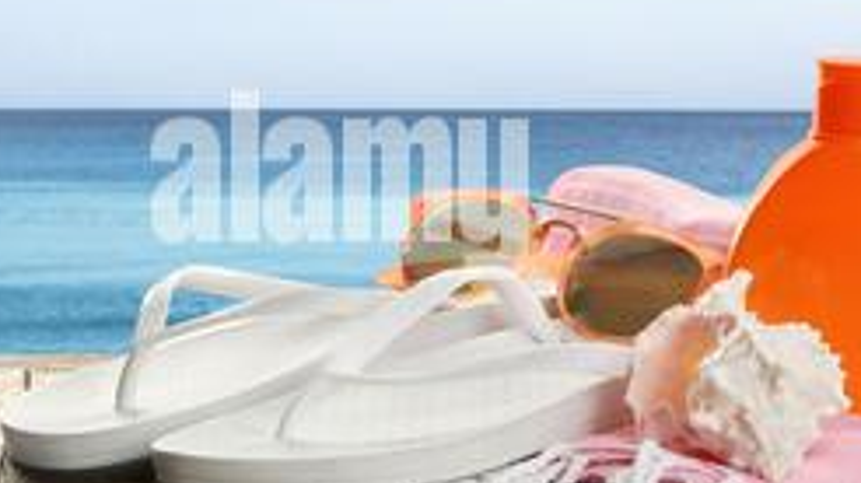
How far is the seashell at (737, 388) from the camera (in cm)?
101.6
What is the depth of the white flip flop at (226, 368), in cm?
113.0
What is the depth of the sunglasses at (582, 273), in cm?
123.3
